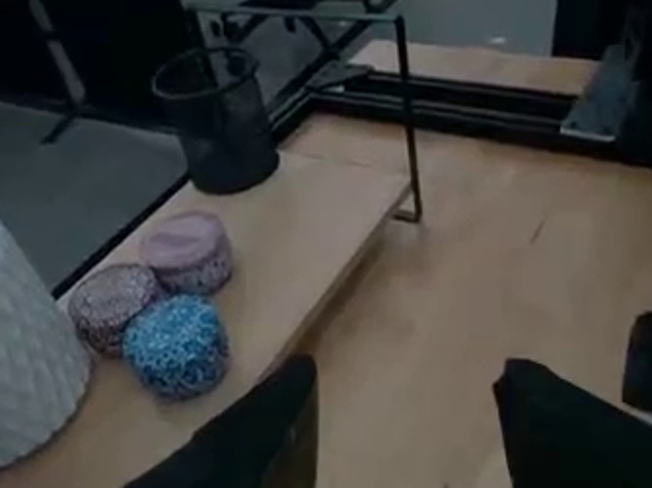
Prompt: Is the spot at x=512, y=123 more than 29 centimeters from where the picture was taken? Return a boolean.
Response: True

Prompt: distance camera the spot at x=479, y=452
(Unit: cm) Digits only.
Response: 37.8

Prompt: ok so the spot at x=631, y=450 and the spot at x=608, y=154, which one is further away from the camera in this shot
Response: spot at x=608, y=154

Prompt: Estimate depth: the spot at x=152, y=296. (Unit: cm) Digits only.
Response: 42.4

Prompt: The spot at x=471, y=92 — depth in cm? Digits only.
Response: 67.2

